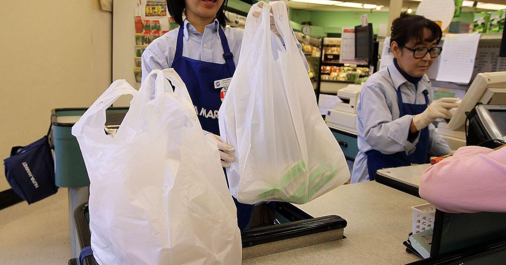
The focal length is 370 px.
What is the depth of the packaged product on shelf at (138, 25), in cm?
405.1
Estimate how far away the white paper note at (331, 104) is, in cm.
404.7
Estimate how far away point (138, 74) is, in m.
4.203
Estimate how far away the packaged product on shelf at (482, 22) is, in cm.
271.5
